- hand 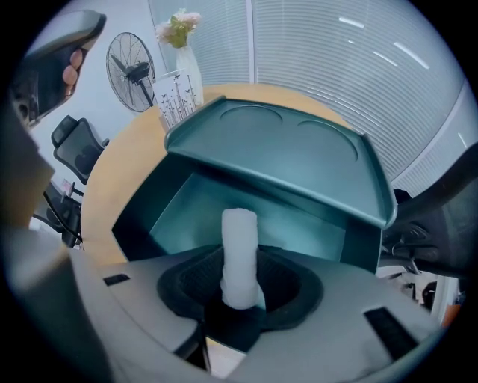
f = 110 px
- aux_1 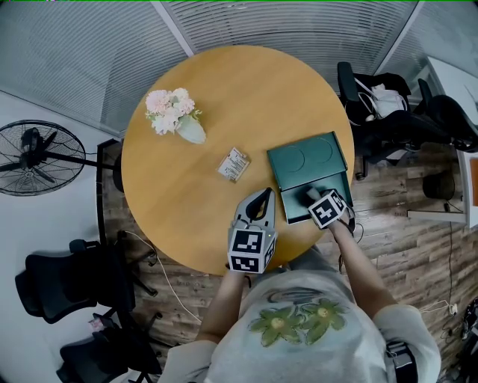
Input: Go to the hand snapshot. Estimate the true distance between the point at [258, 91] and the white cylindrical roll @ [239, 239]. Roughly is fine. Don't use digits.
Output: twenty-five inches
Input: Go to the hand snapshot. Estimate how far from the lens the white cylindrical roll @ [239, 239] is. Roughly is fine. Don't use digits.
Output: four inches
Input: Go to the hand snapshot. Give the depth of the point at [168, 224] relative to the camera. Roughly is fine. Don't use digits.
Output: five inches
